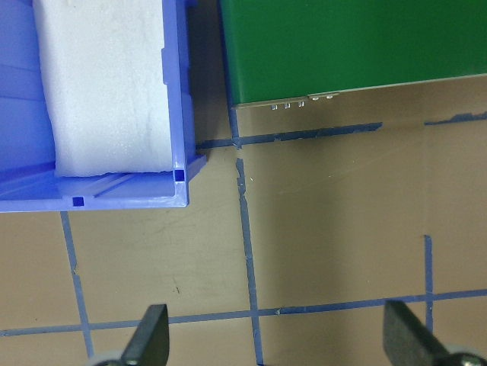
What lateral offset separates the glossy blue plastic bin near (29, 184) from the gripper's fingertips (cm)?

Left: 24.3 cm.

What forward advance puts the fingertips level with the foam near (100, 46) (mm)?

Approx. 253 mm.

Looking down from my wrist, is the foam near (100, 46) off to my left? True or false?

True.

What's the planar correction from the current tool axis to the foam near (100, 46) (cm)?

Left: 17.5 cm and up: 18.4 cm.

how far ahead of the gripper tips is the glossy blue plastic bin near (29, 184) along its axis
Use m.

Approx. 0.215 m.

